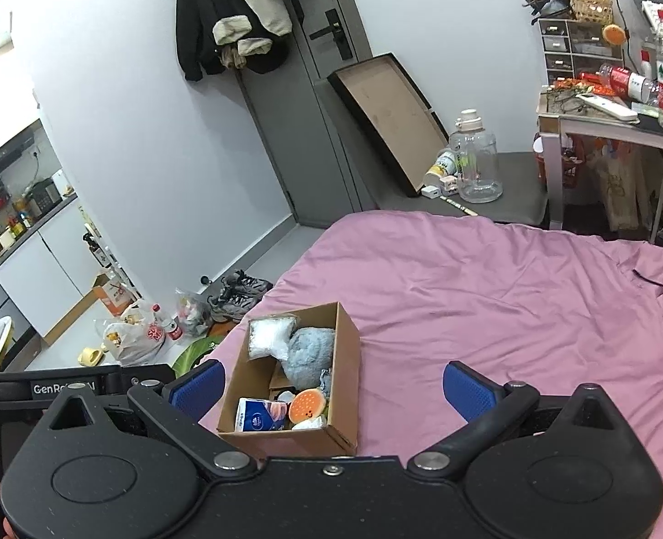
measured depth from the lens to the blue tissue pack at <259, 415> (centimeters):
41.2
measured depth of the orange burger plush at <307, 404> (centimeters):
43.0
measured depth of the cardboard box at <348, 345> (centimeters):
46.2
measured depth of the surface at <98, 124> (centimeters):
108.2
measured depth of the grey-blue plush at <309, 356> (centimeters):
45.1
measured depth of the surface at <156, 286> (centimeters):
144.7
